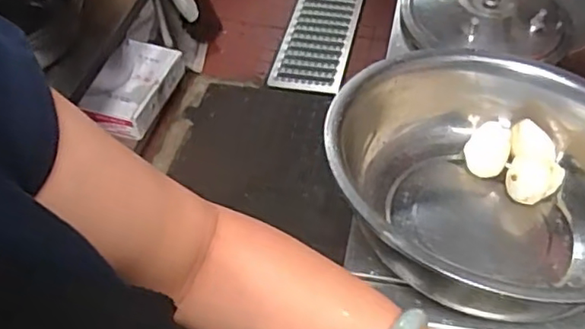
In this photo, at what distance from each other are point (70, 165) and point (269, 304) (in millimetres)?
148

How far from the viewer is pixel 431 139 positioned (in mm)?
739

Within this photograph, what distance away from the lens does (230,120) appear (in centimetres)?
185.2

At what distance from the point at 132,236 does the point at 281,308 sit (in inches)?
4.01

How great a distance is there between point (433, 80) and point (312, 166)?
105.0 centimetres

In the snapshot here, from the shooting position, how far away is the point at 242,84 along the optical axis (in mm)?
1980

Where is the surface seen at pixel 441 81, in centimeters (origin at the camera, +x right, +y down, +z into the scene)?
(19.4, -10.7, 75.4)

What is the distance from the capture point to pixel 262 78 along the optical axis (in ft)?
6.55

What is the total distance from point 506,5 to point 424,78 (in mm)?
219

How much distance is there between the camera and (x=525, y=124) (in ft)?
2.33

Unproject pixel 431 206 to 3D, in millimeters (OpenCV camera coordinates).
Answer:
(167, 50, 698)

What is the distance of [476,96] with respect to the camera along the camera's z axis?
0.75 m

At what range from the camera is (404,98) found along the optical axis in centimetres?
74.1

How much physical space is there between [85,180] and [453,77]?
1.839 ft

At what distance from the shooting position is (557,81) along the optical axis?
0.71 m

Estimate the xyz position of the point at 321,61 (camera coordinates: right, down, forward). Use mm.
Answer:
(105, -349, 2022)

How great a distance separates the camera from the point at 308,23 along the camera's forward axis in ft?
7.04
